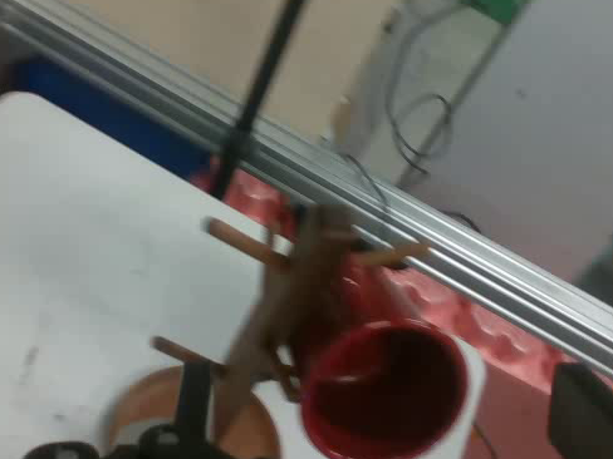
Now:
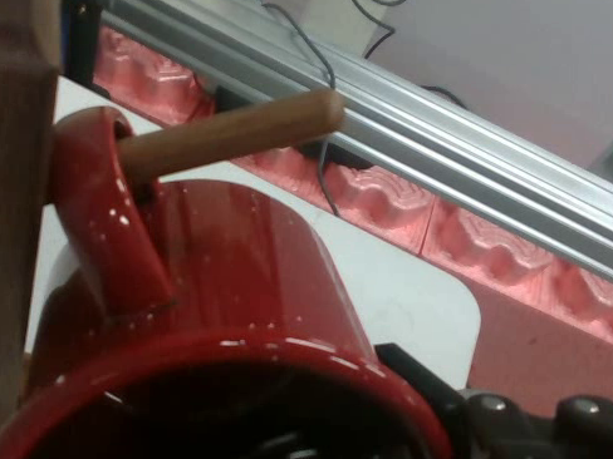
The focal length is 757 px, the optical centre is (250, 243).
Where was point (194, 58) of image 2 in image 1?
[288, 186]
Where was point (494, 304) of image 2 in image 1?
[496, 377]
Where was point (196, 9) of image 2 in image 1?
[293, 155]
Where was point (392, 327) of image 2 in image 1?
hidden
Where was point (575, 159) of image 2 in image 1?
[560, 272]
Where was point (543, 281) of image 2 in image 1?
[534, 363]
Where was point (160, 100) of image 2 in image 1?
[251, 210]
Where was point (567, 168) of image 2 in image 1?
[549, 278]
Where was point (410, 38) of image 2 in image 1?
[438, 177]
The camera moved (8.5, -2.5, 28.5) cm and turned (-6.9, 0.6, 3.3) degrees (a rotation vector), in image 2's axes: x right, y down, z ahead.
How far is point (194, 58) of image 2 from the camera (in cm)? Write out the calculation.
In image 1: (288, 186)
Lens distortion: small
Corrected for the turn = (288, 186) rotated by (6.9, -0.6, -3.3) degrees = (275, 91)
Parallax in x = 275 - 194 = 81 px
Pixels from centre = 275 - 250 = 25 px
Depth = (focal length * move right - pixels from centre * move ahead) / parallax = (757 * 8.5 - 25 * 28.5) / 81 = (6434.5 - 712.5) / 81 = 5722 / 81 = 70.6 cm
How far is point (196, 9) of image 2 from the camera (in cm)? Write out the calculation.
In image 1: (293, 155)
Lens distortion: small
Corrected for the turn = (293, 155) rotated by (6.9, -0.6, -3.3) degrees = (278, 59)
Parallax in x = 278 - 196 = 82 px
Pixels from centre = 278 - 250 = 28 px
Depth = (focal length * move right - pixels from centre * move ahead) / parallax = (757 * 8.5 - 28 * 28.5) / 82 = (6434.5 - 798) / 82 = 5636.5 / 82 = 68.7 cm
